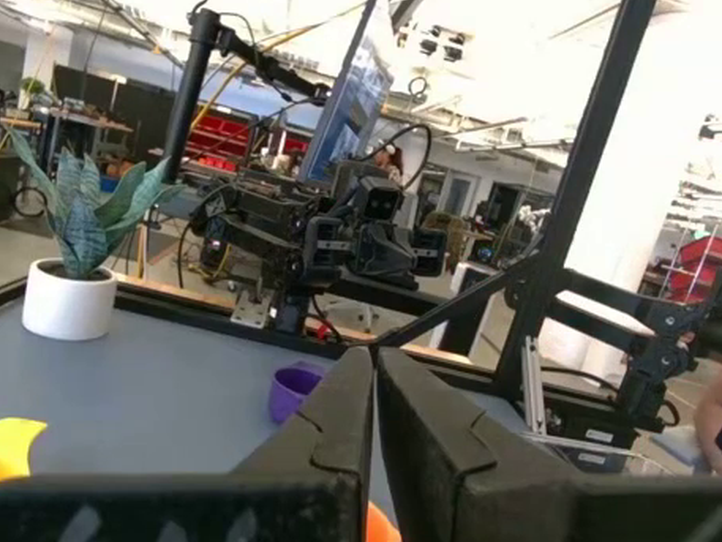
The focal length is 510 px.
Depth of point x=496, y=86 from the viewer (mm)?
4735 millimeters
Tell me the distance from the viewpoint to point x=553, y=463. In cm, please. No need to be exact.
6 centimeters
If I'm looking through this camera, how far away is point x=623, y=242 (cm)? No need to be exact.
395 centimeters
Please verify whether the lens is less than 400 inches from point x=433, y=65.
yes
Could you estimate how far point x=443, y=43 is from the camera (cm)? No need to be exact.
473 centimeters
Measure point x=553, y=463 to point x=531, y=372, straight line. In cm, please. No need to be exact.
79 centimeters
